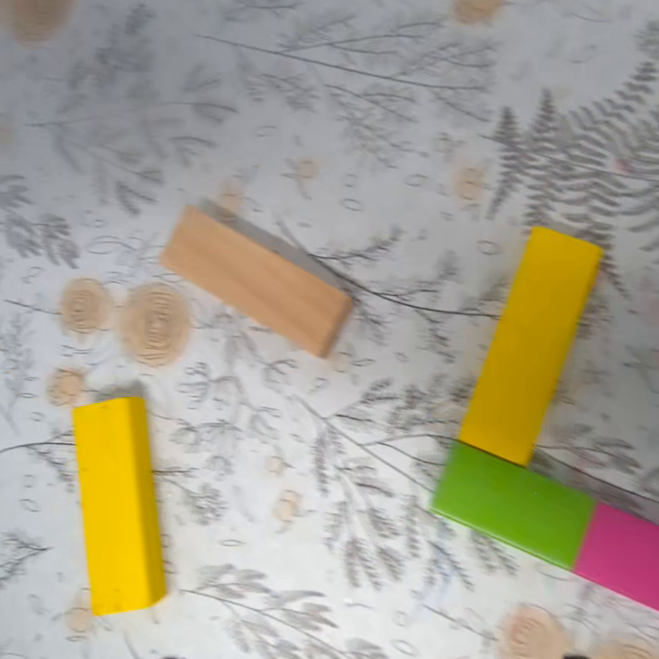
Planning a pinch grasp on the yellow block at x=530, y=345: how wide is it? [m] 0.031 metres
I'd like the real length of the yellow block at x=530, y=345, please. [m] 0.090 metres
The green block at x=515, y=514 and the yellow block at x=530, y=345: distance? [m] 0.065 metres
